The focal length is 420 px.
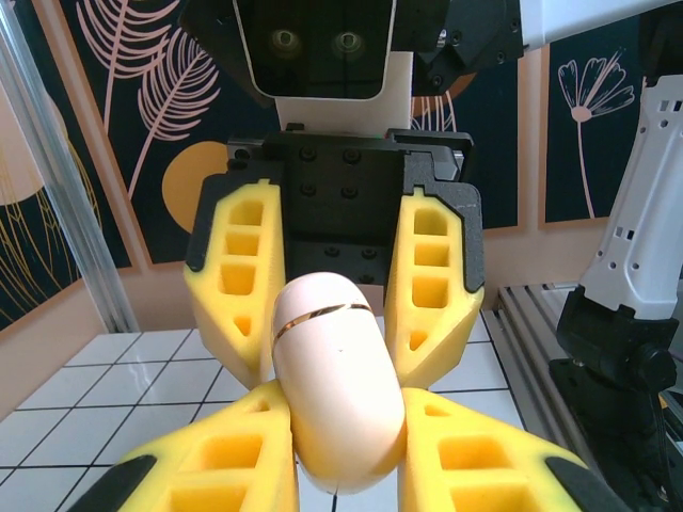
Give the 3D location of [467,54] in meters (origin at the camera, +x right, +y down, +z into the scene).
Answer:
(0.064, -0.102, 0.210)

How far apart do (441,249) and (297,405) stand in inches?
2.88

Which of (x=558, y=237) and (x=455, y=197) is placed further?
(x=558, y=237)

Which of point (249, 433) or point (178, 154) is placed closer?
point (249, 433)

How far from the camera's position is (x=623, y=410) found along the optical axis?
0.401m

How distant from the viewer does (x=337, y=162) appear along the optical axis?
0.509 feet

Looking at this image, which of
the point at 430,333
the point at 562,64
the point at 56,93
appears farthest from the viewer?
the point at 56,93

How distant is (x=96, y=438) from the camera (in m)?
0.535

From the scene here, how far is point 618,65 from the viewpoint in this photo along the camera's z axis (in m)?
0.582

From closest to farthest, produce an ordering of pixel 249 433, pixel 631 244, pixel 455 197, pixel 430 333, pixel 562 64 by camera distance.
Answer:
pixel 249 433, pixel 430 333, pixel 455 197, pixel 631 244, pixel 562 64

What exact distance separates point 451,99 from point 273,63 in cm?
56.2

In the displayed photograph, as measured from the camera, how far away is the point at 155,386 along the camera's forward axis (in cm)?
61.9

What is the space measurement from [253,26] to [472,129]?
1.927 feet

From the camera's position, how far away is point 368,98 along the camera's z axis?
133mm

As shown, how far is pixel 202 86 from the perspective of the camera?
2.174 ft

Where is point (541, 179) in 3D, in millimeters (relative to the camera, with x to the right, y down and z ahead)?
(317, -123, 658)

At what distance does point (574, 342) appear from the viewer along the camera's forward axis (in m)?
0.399

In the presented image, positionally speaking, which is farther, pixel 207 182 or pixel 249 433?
pixel 207 182

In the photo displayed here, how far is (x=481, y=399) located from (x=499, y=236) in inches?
11.92

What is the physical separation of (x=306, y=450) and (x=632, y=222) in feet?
1.244

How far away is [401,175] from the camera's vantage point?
151mm

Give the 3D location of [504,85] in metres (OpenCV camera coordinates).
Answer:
(0.240, -0.251, 0.611)
